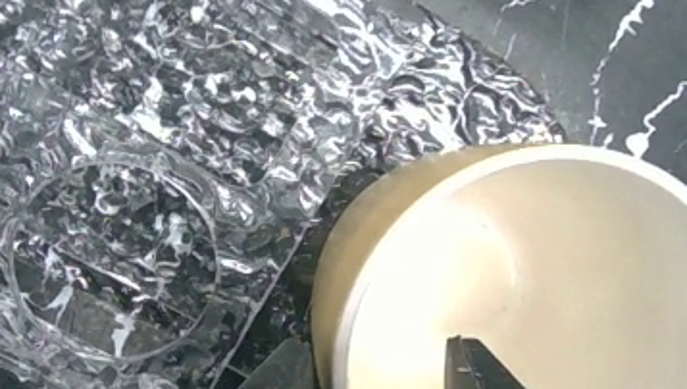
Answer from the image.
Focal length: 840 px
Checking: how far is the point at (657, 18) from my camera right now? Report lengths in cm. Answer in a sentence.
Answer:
The point at (657, 18) sits 25 centimetres from the camera.
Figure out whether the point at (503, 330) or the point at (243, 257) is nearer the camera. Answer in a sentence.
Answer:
Comparing how far the point at (243, 257) and the point at (503, 330) are from the camera, the nearer is the point at (243, 257).
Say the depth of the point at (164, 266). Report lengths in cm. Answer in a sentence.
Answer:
The scene depth at the point at (164, 266) is 16 centimetres.
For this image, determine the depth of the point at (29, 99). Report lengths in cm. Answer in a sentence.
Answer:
Measured from the camera, the point at (29, 99) is 15 centimetres away.
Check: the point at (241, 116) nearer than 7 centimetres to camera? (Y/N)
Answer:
N
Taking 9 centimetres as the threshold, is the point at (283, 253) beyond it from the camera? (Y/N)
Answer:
Y
